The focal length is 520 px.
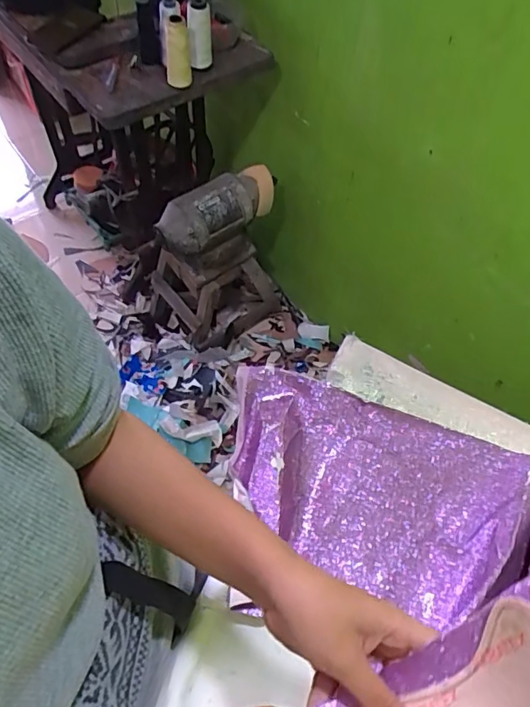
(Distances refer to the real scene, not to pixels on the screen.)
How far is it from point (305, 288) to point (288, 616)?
50.96 inches

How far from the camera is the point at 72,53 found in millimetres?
1013

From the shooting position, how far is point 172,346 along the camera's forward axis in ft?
5.131

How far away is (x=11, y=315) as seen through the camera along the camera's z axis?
248mm

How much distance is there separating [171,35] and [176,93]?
0.305ft

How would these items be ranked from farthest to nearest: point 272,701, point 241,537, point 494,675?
1. point 272,701
2. point 241,537
3. point 494,675

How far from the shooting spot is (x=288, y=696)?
476 mm

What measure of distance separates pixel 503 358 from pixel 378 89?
0.589m

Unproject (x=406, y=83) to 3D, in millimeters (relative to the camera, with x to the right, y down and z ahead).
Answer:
(265, -505, 969)

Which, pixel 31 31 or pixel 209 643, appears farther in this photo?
pixel 31 31

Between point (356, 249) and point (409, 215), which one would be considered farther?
point (356, 249)

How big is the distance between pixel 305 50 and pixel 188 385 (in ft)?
2.902

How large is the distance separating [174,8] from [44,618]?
104.0cm

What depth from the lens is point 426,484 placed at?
58.1 centimetres

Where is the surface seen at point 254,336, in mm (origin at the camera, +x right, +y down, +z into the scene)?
(-32, -51, 1586)

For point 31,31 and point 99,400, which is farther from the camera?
point 31,31

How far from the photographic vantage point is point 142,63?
1033 millimetres

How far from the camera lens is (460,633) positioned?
28.9 cm

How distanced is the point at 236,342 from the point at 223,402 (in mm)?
215

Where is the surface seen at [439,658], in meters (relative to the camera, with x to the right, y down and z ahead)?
(0.099, 0.172, 0.293)

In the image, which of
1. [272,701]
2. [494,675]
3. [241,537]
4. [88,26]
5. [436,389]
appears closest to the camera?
[494,675]

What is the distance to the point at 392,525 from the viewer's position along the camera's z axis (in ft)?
1.837

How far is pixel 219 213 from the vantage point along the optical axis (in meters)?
1.163
